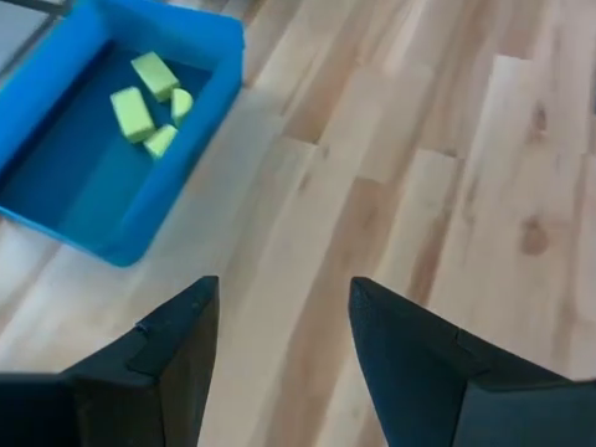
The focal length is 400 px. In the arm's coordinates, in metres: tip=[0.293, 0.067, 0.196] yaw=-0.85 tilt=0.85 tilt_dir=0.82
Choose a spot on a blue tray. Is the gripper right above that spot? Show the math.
Blue tray: pixel (41, 160)
Where the gripper would land: (303, 389)
Gap right in the picture ≈ -0.253 m
Gap up in the picture ≈ 0.220 m
Picture right, in the arm's axes = (cos(yaw), sin(yaw)) = (cos(-0.85), sin(-0.85)) = (0.660, -0.751)
Picture up, in the arm's axes = (-sin(yaw), cos(yaw)) = (0.751, 0.660)
Move = gap right × picture right + gap up × picture up = -0.253 × (0.660, -0.751) + 0.220 × (0.751, 0.660) = (-0.002, 0.335) m
Target = tip + move = (0.293, 0.067) + (-0.002, 0.335) = (0.291, 0.402) m
Distance to move = √((-0.002)² + 0.335²) = 0.335 m
Lined up (within 0.02 m)? 0.335 ≥ 0.02, so no
